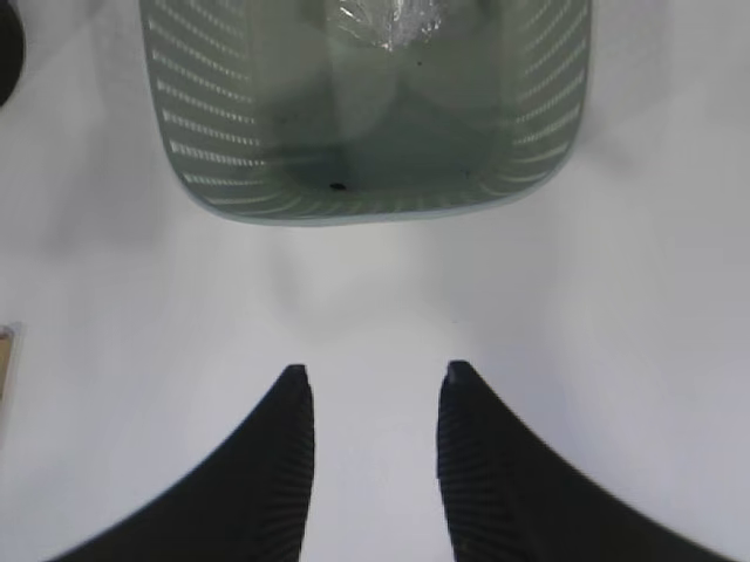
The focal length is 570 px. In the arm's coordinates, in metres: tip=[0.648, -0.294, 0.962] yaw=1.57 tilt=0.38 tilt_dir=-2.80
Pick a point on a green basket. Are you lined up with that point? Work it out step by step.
Green basket: pixel (293, 122)
Spot straight below the gripper: (409, 287)
Offset right in the picture ≈ -0.058 m
Offset up in the picture ≈ 0.082 m
Picture right, in the arm's axes = (cos(yaw), sin(yaw)) = (cos(1.57), sin(1.57)) = (0.001, 1.000)
Picture up, in the arm's axes = (-sin(yaw), cos(yaw)) = (-1.000, 0.001)
Move = offset right · picture right + offset up · picture up = -0.058 · (0.001, 1.000) + 0.082 · (-1.000, 0.001) = (-0.082, -0.058) m
New position = tip + move = (0.648, -0.294) + (-0.082, -0.058) = (0.566, -0.352) m
Length of the move = √((-0.082)² + (-0.058)²) = 0.100 m
Lined up (within 0.02 m)? 0.100 ≥ 0.02, so no
